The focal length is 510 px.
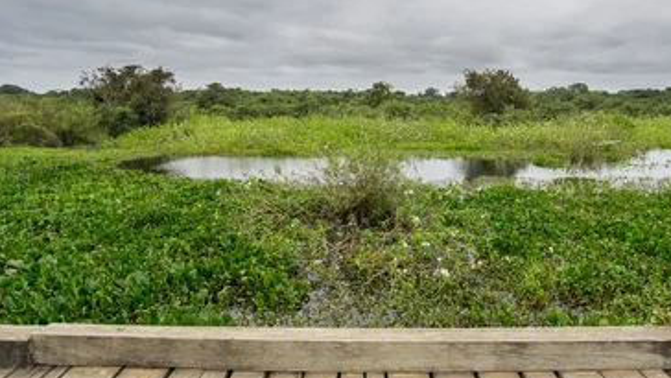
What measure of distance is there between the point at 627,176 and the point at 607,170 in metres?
1.11

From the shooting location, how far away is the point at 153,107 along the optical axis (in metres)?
24.0

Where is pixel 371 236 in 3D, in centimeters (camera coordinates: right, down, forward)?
(41, 52, 552)

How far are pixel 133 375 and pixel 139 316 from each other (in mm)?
1562

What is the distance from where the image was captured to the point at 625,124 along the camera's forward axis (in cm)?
2168

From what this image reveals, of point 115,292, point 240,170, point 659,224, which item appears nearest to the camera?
point 115,292

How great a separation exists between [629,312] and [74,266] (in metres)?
4.49

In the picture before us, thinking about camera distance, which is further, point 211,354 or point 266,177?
point 266,177

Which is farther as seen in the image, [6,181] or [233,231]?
[6,181]

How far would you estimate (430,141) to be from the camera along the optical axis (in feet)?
63.5

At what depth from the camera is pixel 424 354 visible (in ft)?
6.90

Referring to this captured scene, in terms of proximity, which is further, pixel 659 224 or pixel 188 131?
pixel 188 131

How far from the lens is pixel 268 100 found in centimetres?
3950

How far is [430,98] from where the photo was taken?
46.5 meters

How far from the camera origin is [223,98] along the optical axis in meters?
38.0

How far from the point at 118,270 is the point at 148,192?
4.14 m

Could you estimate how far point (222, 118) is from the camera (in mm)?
23001

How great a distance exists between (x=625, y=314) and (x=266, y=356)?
2.66 m

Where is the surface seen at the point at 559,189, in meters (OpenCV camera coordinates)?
(3.91, 0.00, 8.46)

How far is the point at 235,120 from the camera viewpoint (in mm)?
25233

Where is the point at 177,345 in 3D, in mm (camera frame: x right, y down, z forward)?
(-654, 661, 2229)

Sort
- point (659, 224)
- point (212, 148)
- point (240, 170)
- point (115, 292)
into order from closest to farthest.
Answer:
point (115, 292), point (659, 224), point (240, 170), point (212, 148)

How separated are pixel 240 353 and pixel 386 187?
14.0 feet
